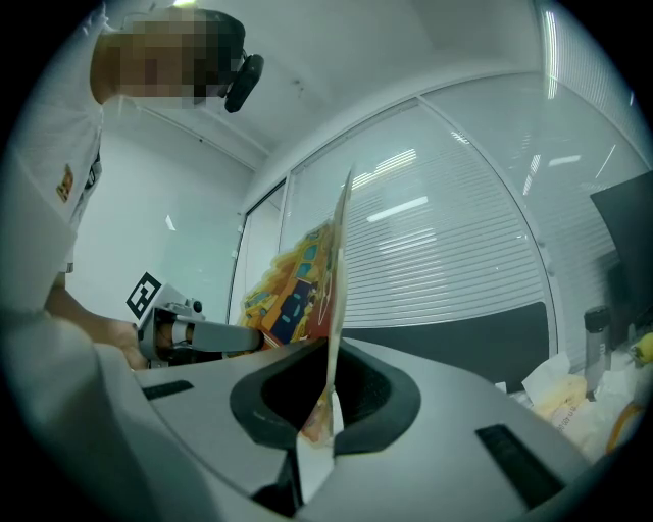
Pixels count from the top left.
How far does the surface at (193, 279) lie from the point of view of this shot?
1.294 meters

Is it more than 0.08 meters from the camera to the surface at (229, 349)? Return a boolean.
true

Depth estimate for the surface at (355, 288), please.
0.611 meters

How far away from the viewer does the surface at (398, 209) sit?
0.598 meters

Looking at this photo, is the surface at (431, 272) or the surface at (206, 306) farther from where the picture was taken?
the surface at (206, 306)

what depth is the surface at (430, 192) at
0.529 meters

